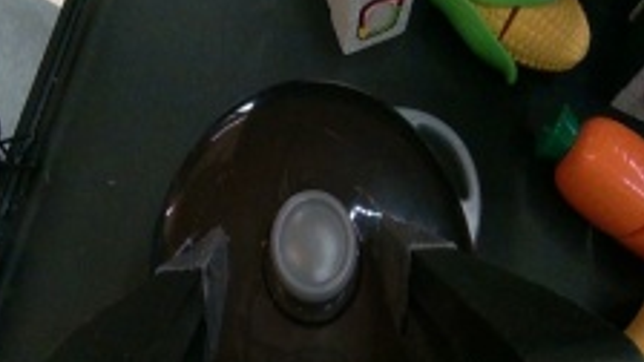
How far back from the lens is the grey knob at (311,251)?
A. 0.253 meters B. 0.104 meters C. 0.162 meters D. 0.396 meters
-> C. 0.162 meters
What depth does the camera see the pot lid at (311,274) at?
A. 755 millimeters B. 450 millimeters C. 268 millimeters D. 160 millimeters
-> D. 160 millimeters
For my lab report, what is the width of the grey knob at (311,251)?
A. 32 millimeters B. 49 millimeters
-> A. 32 millimeters
